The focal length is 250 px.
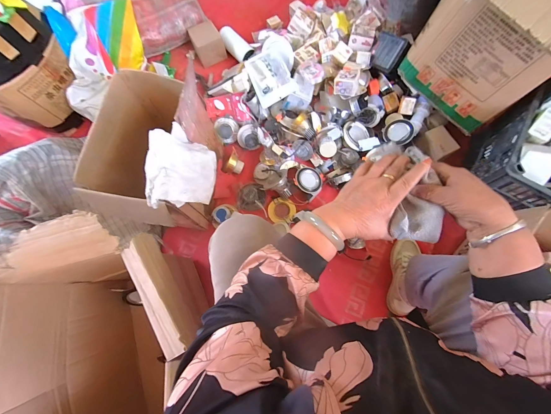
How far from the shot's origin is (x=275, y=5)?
1287 millimetres

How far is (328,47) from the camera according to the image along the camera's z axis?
3.135 feet

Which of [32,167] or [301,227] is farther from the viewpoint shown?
[32,167]

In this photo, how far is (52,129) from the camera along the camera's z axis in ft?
3.405

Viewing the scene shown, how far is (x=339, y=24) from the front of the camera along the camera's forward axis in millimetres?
951

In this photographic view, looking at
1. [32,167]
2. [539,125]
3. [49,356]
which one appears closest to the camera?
[49,356]

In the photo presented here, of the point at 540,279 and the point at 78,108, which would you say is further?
the point at 78,108

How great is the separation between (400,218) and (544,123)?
624 millimetres

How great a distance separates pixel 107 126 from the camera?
65.8 centimetres

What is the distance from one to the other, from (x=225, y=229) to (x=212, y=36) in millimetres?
1041

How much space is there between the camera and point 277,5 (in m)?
1.287

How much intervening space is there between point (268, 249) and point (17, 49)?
102.5cm

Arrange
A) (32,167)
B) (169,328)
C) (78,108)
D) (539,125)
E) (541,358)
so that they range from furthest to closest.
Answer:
1. (78,108)
2. (32,167)
3. (539,125)
4. (169,328)
5. (541,358)

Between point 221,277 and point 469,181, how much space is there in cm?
37.8

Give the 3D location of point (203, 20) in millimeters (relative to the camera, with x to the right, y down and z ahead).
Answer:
(-305, -789, 1074)

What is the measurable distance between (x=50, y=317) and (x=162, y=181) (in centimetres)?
42.8

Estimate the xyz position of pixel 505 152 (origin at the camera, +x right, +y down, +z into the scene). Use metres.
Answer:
(0.651, -0.154, 0.685)

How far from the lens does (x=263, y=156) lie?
0.928m

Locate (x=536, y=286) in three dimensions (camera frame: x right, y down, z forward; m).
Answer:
(0.329, 0.101, 0.301)

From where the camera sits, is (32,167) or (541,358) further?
(32,167)

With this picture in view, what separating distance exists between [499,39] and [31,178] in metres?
1.350

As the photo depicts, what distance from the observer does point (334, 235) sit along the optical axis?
0.341 metres

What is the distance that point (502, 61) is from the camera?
644 mm
